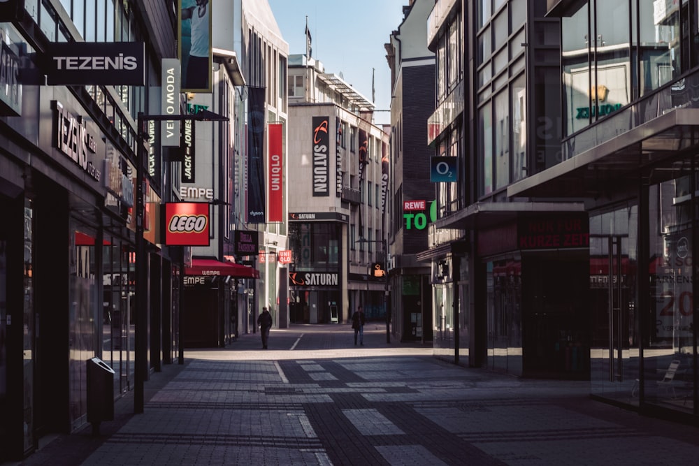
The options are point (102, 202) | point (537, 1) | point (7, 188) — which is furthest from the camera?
point (537, 1)

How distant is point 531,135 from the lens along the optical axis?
80.8 ft

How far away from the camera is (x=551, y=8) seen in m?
20.2

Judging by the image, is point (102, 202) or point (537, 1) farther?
point (537, 1)

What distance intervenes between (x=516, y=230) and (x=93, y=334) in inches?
451

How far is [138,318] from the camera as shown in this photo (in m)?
17.7

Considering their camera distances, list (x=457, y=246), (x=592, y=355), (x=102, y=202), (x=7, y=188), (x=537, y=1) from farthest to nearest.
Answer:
1. (x=457, y=246)
2. (x=537, y=1)
3. (x=592, y=355)
4. (x=102, y=202)
5. (x=7, y=188)

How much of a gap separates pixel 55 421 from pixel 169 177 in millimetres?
18374

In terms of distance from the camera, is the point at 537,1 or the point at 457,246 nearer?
the point at 537,1

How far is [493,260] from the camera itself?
2811 centimetres

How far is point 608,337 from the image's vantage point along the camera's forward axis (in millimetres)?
18641

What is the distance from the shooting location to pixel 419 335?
50781 millimetres

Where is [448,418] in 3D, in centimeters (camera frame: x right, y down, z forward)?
(150, 283, 1659)

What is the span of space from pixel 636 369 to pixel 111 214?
8.55m

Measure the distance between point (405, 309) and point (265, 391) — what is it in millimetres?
28815

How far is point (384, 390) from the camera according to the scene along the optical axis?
22.3 meters

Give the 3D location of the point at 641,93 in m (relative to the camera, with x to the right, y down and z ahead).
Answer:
(4.40, -2.10, 16.47)

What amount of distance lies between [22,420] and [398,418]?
6.77 metres

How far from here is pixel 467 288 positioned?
3095 cm

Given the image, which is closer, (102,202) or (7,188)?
(7,188)

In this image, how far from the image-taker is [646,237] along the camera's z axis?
16.7 metres

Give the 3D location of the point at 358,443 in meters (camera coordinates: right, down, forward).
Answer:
(0.11, 2.66, 13.76)

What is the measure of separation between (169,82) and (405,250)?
83.0 feet
